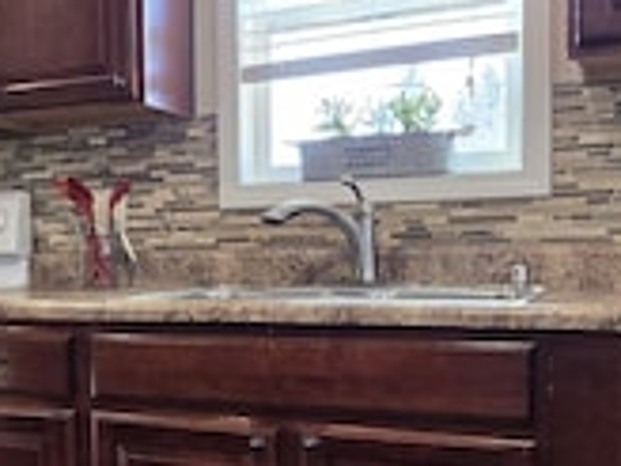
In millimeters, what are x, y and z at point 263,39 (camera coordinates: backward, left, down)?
(-2683, 135, -470)

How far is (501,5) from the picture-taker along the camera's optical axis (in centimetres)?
251

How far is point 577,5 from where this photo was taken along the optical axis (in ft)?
7.05

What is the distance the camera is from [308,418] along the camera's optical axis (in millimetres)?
1924

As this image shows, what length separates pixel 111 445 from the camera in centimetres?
206

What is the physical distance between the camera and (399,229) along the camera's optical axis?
2524mm

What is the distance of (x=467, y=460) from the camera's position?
6.06 feet

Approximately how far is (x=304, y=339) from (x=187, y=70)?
96 cm

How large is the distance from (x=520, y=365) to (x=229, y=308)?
1.65ft

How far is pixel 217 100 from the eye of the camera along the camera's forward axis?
2682mm

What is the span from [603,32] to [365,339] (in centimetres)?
73

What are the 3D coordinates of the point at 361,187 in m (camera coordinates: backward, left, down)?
(-2.55, -0.10, -0.10)

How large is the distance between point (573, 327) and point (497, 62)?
0.89m

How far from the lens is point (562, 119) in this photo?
2429mm

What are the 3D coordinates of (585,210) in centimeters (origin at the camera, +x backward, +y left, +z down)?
(-240, -54, -4)

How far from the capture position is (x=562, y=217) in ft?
7.94
